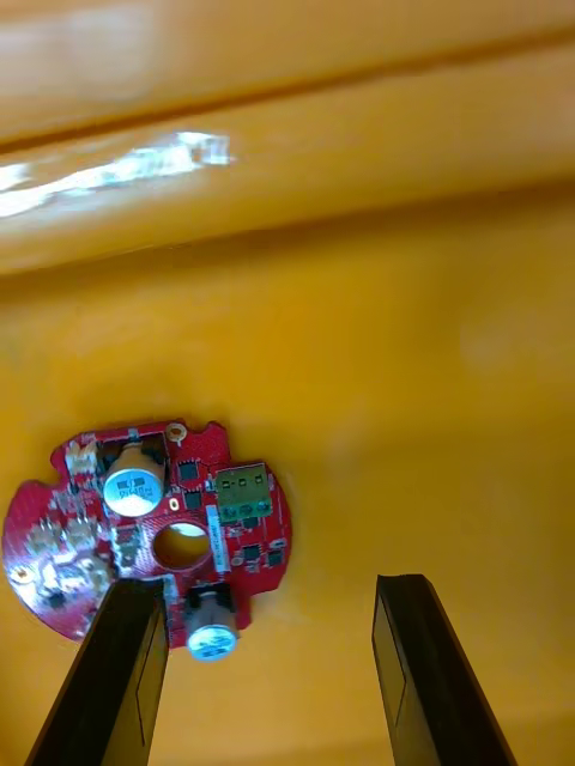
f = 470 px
[request] If the goal is to get the capacitor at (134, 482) nearer the photo's vertical midline, should I tap its right or left side?
[reply] left
[request] If the arm reached for the image centre instead of the capacitor, which way would it be off from the capacitor, right or left?
[reply] right
